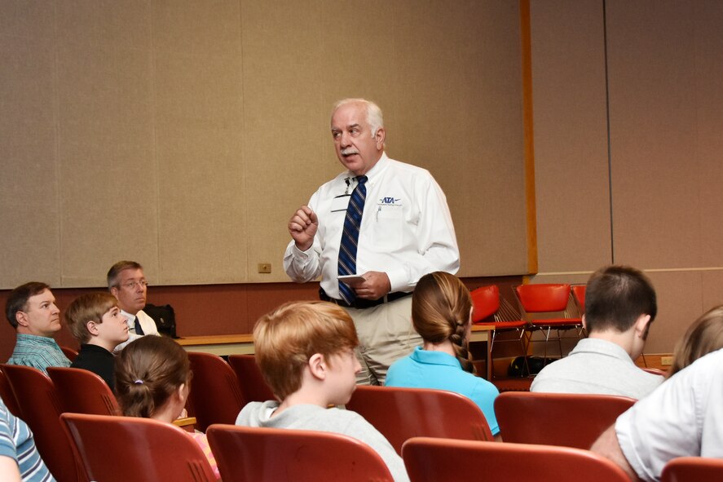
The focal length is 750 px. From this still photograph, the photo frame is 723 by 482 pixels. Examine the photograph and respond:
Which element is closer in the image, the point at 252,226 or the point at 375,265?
the point at 375,265

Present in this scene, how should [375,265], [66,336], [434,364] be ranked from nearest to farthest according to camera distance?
1. [434,364]
2. [375,265]
3. [66,336]

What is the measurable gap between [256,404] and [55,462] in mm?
1903

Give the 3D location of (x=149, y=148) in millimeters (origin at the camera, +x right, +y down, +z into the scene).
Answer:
(-1740, -763, 6164)

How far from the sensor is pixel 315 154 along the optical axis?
22.6ft

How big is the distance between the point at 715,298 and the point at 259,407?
290 inches

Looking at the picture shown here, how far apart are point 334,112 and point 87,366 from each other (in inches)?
63.2

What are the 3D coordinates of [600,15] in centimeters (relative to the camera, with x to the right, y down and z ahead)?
(257, -243, 809)

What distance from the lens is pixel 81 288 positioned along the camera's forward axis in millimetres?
5832

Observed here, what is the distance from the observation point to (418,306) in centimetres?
261

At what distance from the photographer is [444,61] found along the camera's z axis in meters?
7.66

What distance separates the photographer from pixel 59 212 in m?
5.78

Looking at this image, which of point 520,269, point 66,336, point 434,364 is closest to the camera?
point 434,364

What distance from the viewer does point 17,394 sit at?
128 inches

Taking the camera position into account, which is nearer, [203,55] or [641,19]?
[203,55]

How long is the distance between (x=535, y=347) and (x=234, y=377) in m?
5.25

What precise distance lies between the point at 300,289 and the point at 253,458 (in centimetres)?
552

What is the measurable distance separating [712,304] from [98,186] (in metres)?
6.19

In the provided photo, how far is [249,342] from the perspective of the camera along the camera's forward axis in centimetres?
548

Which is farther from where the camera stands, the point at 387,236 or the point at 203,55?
the point at 203,55

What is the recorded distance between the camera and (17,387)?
10.5 feet

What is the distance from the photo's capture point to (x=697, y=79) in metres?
8.08

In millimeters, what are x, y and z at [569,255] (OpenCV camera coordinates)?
(2217, 156, 8008)
